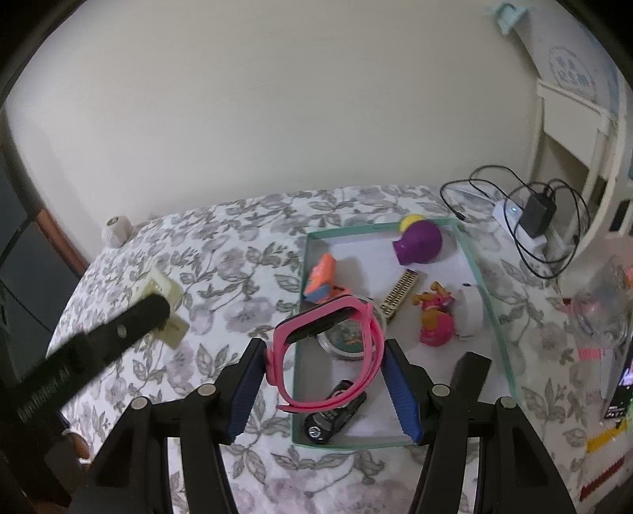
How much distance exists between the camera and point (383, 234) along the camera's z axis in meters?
0.354

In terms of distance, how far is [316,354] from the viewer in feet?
0.880

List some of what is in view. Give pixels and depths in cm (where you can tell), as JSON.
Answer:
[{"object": "pink band", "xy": [328, 348]}, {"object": "green tray", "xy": [485, 293], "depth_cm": 24.1}]

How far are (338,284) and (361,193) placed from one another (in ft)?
0.728

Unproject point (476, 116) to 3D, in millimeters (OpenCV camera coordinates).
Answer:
(310, -324, 327)

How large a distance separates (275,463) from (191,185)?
2.149 feet

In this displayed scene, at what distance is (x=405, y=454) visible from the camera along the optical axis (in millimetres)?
180

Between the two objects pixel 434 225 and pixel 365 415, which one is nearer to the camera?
pixel 365 415

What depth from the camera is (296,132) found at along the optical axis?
0.433m

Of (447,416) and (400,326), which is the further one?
(400,326)

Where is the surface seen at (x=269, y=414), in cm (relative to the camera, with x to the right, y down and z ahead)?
(-5.6, 14.9, 23.3)

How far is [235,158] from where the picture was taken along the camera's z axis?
493 mm

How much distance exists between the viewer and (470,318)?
0.708 ft

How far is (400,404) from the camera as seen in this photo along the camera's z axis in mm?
84

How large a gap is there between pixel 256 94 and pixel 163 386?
54.3 centimetres

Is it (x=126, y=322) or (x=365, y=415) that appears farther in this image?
(x=365, y=415)

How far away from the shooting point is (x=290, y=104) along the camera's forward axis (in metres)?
0.388

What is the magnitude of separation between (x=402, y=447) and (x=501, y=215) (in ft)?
1.270
